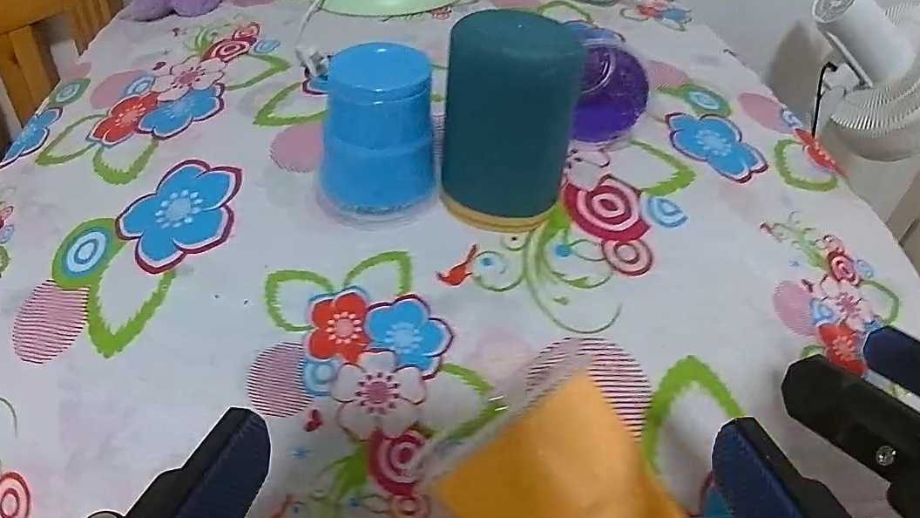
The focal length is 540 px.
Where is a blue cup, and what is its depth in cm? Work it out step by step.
Location: (376, 146)
Edge pixels: (323, 129), (433, 129)
Size in the image = 433 - 323 = 110 px
Real size: about 5.8 cm
Depth = focal length * real size / size in the image = 540 * 5.8 / 110 = 28.5 cm
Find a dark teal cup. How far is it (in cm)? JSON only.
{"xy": [507, 122], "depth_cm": 24.6}
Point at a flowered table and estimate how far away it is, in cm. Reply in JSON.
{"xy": [149, 374], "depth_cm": 21.9}
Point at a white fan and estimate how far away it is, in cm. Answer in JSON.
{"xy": [889, 78], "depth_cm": 60.0}
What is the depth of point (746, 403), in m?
0.23
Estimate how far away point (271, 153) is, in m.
0.33
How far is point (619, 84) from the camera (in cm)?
34.7
